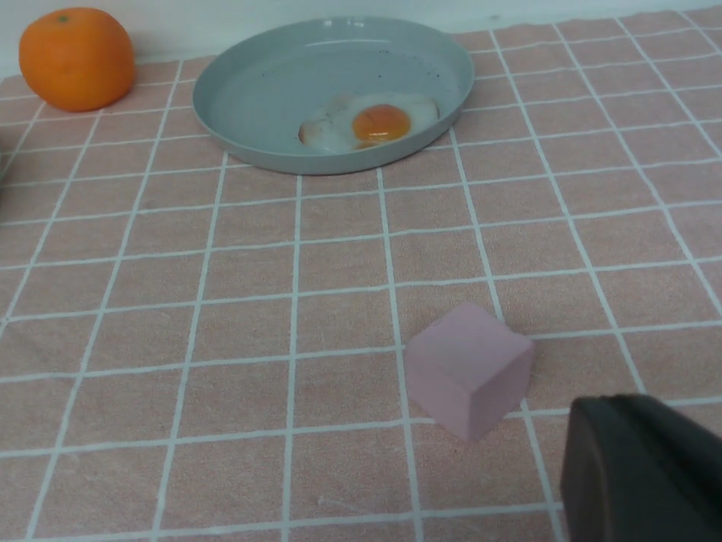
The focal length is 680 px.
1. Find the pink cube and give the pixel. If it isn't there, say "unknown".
(468,369)
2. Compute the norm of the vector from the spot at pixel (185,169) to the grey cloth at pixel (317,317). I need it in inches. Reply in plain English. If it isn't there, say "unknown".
unknown
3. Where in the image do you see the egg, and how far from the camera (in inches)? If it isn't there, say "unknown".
(370,122), 17.1 inches
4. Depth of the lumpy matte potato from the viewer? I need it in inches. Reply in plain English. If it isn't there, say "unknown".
unknown
